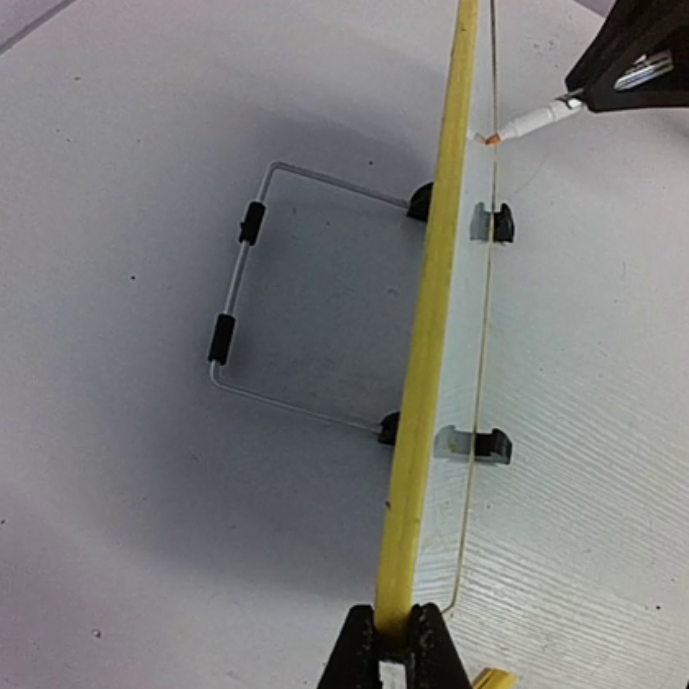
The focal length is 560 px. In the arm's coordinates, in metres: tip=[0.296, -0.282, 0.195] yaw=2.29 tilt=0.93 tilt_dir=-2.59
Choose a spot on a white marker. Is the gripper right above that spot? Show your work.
White marker: at (565, 107)
Spot straight below the gripper: (319, 608)
Error right in the picture ≈ 0.087 m
Error up in the picture ≈ 0.210 m
Picture right, in the arm's axes = (cos(yaw), sin(yaw)) = (cos(2.29), sin(2.29)) = (-0.659, 0.752)
Picture up, in the arm's axes = (-sin(yaw), cos(yaw)) = (-0.752, -0.659)
Move = error right × picture right + error up × picture up = 0.087 × (-0.659, 0.752) + 0.210 × (-0.752, -0.659) = (-0.215, -0.073) m
Target = tip + move = (0.296, -0.282) + (-0.215, -0.073) = (0.081, -0.355) m
Length of the move = √((-0.215)² + (-0.073)²) = 0.227 m
Lined up (within 0.02 m)? 0.227 ≥ 0.02, so no
